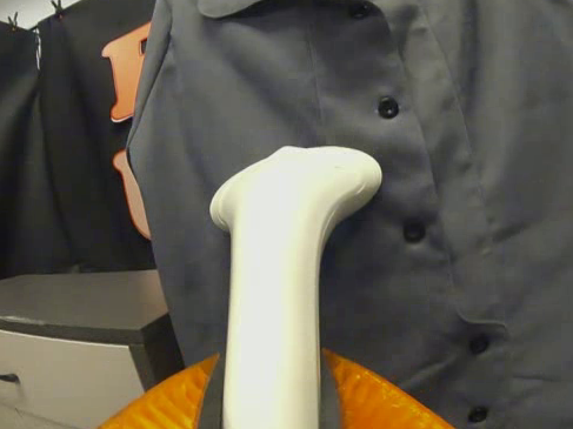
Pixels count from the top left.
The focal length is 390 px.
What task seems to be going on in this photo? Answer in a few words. Steaming a hanging shirt
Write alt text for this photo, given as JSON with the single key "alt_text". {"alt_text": "A white T-shaped tool held between orange gripper fingers in front of a dark grey button-up shirt, with a cabinet and black curtain to the left."}
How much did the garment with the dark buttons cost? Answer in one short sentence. I can't tell its cost from the photo.
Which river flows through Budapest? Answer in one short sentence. The Danube flows through Budapest.
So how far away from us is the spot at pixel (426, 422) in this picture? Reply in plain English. Somewhere near 88mm.
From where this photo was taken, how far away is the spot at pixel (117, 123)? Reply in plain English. That's 1033mm.
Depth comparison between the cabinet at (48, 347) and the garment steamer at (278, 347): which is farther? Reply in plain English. The cabinet is further.
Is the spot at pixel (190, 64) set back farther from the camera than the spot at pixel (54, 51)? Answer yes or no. No
